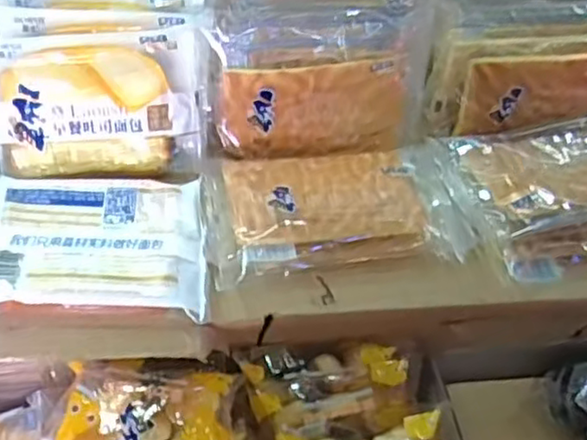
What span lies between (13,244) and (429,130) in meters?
0.311

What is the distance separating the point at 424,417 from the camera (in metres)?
0.473

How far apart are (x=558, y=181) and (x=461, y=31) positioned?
12.8cm

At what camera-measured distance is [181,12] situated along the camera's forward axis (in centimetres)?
45.6

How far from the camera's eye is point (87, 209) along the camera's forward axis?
1.390 feet

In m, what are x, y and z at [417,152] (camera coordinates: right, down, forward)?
(0.089, -0.048, 0.491)

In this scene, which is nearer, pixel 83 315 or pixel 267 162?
pixel 83 315

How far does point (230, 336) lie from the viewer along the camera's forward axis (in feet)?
1.375

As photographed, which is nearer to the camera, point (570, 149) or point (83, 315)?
point (83, 315)

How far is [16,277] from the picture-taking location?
38.6 centimetres

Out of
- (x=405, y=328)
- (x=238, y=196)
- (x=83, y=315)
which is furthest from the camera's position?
(x=405, y=328)

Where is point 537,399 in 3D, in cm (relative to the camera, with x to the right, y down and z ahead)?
(20.7, 15.4, 58.4)

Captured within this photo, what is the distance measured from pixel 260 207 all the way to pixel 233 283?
0.174 feet

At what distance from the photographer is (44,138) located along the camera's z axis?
1.448ft

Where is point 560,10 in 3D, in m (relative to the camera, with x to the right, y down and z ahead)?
(0.192, -0.151, 0.505)

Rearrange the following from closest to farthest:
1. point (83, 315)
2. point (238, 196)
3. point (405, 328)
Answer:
point (83, 315)
point (238, 196)
point (405, 328)

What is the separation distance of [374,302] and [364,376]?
9.2 centimetres

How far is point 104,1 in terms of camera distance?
1.496 feet

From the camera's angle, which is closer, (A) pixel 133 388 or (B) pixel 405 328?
(A) pixel 133 388

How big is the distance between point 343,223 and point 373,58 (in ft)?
0.410

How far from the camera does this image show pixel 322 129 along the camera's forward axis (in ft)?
1.595

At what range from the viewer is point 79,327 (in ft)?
1.285

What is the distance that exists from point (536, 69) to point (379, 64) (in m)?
0.113
